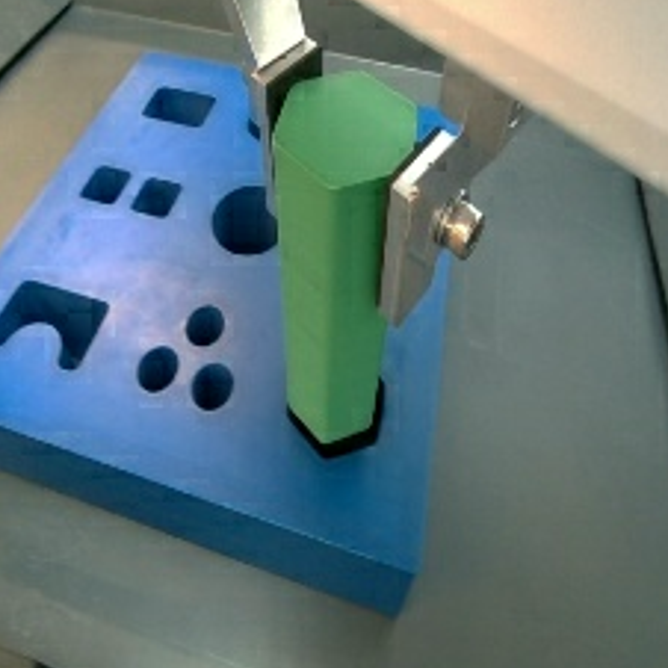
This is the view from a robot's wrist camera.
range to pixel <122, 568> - 21.0 cm.
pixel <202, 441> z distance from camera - 18.9 cm.
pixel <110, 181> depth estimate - 27.3 cm.
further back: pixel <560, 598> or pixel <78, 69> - Pixel <78, 69>.
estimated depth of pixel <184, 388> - 20.0 cm.
